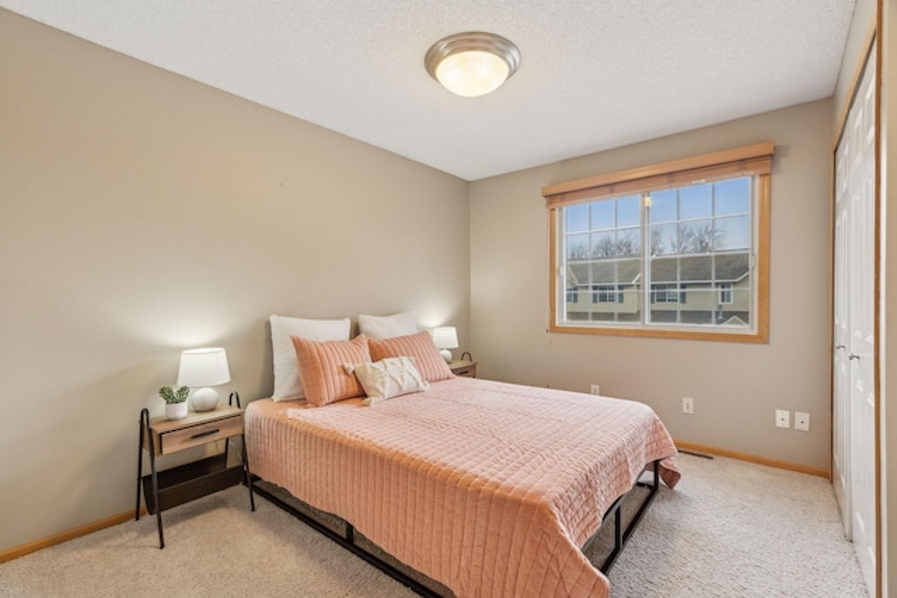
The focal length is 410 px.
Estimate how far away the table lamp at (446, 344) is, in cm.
393.6
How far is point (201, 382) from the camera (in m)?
2.287
